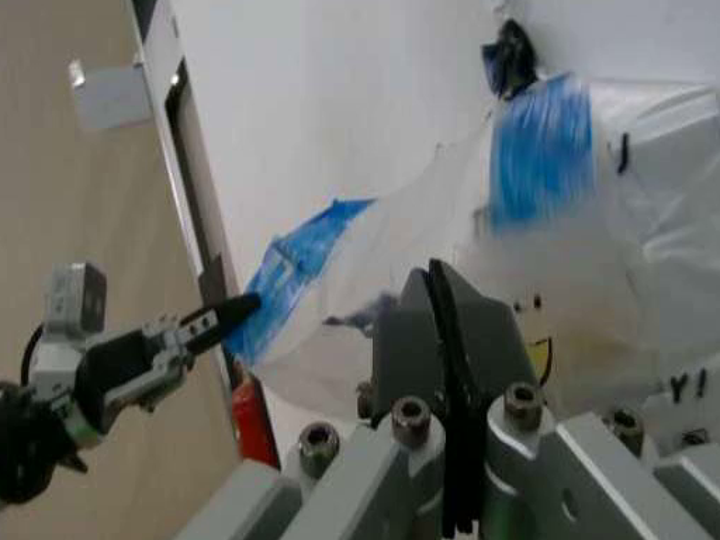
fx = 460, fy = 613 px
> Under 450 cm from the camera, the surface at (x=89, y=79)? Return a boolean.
True
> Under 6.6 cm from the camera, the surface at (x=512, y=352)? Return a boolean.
False
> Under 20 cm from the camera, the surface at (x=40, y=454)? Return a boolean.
False
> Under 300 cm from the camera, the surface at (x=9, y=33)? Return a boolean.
True
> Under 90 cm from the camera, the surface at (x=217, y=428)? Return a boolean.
False
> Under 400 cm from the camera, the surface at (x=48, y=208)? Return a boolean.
True
